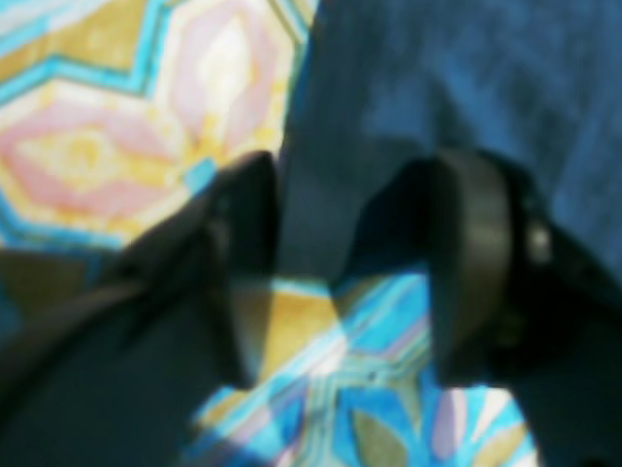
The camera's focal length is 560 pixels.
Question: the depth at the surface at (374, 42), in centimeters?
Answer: 11.8 centimeters

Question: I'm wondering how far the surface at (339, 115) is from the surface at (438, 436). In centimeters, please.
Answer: 7.4 centimeters

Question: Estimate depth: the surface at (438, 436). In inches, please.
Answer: 4.8 inches

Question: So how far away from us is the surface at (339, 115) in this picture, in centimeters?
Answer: 11.7 centimeters

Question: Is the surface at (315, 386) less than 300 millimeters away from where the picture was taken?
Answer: yes

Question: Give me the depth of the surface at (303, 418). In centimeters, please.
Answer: 11.9 centimeters

